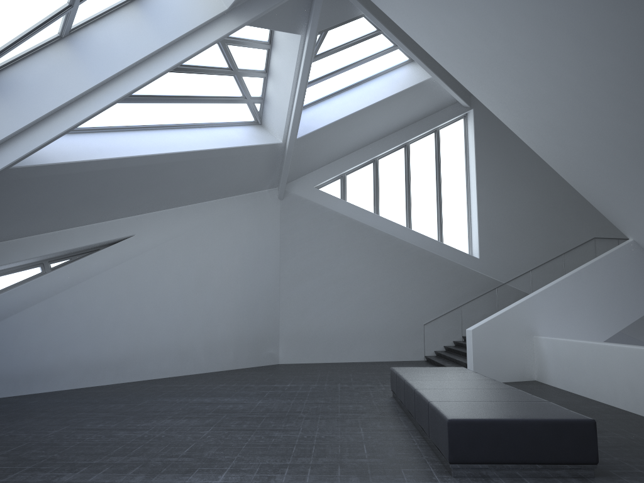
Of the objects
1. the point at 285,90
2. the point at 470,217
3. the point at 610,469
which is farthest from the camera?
the point at 470,217

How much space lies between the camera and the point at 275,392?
11709 millimetres

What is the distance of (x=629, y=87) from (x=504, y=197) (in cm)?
1324

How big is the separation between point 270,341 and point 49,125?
1019cm

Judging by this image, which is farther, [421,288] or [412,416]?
[421,288]

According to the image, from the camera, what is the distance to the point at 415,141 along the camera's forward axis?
21.5m

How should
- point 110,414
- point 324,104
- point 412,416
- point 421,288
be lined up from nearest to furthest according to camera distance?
point 412,416, point 110,414, point 324,104, point 421,288

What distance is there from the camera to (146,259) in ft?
47.0

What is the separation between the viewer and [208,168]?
50.7 feet

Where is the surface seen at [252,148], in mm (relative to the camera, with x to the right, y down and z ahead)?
(-2045, -2730, 16415)

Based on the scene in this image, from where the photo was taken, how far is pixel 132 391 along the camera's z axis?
12.0 meters

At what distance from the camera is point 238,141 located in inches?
631

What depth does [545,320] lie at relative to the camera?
14.1m

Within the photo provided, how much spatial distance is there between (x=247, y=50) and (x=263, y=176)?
4.22 m

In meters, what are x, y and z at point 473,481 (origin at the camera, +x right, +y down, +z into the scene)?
(1.48, 2.34, 5.44)

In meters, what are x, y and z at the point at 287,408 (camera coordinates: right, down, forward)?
(-0.60, 2.91, 9.73)

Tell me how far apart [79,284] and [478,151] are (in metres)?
15.2

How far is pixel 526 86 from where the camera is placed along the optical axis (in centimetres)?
1137

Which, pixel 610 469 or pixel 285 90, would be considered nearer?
pixel 610 469

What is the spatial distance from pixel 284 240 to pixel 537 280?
9.96 metres

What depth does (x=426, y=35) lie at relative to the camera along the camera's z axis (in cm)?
1294

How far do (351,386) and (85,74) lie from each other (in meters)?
8.53

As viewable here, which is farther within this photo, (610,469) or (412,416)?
(412,416)
